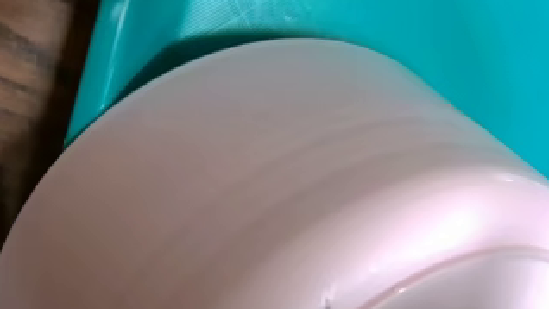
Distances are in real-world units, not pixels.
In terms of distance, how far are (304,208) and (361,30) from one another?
0.060 metres

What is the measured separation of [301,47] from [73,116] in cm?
4.4

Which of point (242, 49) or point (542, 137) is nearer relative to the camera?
point (242, 49)

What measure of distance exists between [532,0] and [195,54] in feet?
0.258

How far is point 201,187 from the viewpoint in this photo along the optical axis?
76 mm

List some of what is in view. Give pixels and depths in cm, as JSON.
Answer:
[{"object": "overturned white bowl", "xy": [301, 263], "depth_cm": 6.7}]

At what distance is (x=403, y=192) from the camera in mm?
73

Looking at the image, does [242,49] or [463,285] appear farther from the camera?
[242,49]

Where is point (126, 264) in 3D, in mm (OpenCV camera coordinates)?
(-20, 15, 73)

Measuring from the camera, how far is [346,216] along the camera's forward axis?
0.070 metres

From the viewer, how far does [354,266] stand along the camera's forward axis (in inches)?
2.69

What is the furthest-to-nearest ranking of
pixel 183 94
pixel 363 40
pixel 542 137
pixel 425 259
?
1. pixel 542 137
2. pixel 363 40
3. pixel 183 94
4. pixel 425 259

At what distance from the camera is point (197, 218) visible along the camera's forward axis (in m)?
0.073

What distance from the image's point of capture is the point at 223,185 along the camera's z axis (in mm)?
75

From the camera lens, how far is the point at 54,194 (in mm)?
88

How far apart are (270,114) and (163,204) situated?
2.1 cm

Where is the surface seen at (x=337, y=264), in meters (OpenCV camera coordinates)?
(0.007, 0.013, 0.068)

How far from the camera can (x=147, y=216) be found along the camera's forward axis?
0.251 feet
